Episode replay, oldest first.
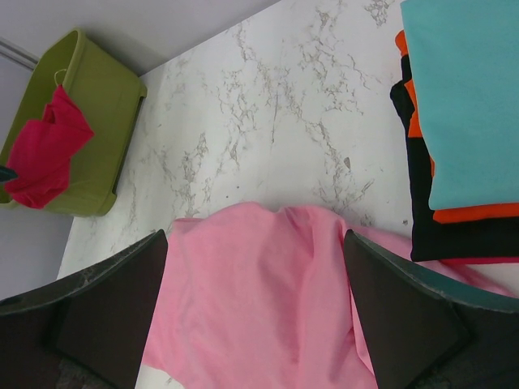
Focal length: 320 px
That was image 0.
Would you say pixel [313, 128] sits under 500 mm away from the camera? yes
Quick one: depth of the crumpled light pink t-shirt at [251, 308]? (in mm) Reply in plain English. The crumpled light pink t-shirt at [251, 308] has a depth from the camera of 331 mm.
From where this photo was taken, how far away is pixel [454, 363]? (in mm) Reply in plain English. Pixel [454, 363] sits 67 mm from the camera.
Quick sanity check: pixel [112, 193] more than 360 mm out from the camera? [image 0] yes
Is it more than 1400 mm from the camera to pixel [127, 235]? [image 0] no
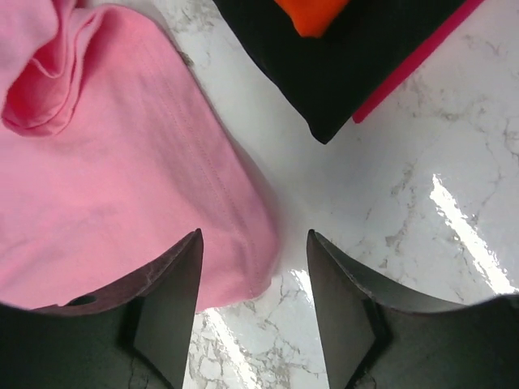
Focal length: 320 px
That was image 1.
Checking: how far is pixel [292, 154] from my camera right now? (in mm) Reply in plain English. The estimated depth of pixel [292, 154] from the camera is 167 mm.
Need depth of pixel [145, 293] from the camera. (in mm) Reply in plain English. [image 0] Measured from the camera, pixel [145, 293] is 122 mm away.
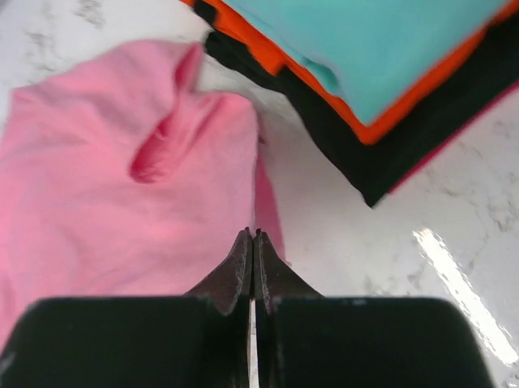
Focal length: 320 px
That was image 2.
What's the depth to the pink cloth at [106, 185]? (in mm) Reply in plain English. Relative to the camera, the pink cloth at [106, 185] sits at a depth of 292 mm.
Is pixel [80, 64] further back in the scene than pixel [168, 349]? yes
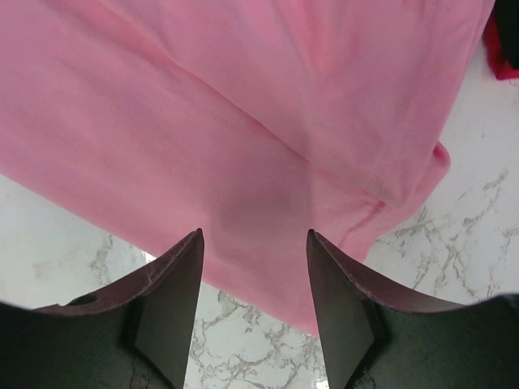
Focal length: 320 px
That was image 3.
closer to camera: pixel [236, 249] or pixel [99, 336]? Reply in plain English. Between pixel [236, 249] and pixel [99, 336], the one closer to the camera is pixel [99, 336].
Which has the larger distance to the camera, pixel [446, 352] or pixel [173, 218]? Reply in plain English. As for pixel [446, 352] and pixel [173, 218], the farther away is pixel [173, 218].
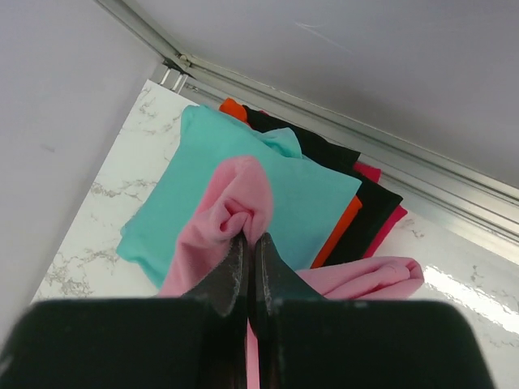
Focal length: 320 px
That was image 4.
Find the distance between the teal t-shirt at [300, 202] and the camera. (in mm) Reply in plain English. The range from the camera to the teal t-shirt at [300, 202] is 281 mm.
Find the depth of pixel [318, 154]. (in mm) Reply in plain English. Pixel [318, 154] is at a depth of 336 mm.
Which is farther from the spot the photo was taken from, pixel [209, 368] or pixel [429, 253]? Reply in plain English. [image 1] Of pixel [209, 368] and pixel [429, 253], the one with the larger depth is pixel [209, 368].
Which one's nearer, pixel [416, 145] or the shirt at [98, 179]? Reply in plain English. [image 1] Of the shirt at [98, 179] and pixel [416, 145], the one nearer the lens is pixel [416, 145].
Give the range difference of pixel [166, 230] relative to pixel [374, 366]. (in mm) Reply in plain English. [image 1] The depth of pixel [166, 230] minus the depth of pixel [374, 366] comes out to 136 mm.
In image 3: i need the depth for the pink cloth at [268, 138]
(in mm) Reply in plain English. The pink cloth at [268, 138] sits 179 mm from the camera.
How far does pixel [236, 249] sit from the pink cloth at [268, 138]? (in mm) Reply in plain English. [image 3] The estimated distance from pixel [236, 249] to the pink cloth at [268, 138] is 66 mm.
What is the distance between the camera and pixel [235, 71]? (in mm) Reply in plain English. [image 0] Along the camera's viewing axis, pixel [235, 71] is 548 mm out.
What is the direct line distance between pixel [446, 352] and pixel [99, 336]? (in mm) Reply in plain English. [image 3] The distance separating pixel [446, 352] and pixel [99, 336] is roughly 55 mm.
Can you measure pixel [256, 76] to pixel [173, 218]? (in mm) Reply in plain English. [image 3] Measured point to point, pixel [256, 76] and pixel [173, 218] are 91 mm apart.
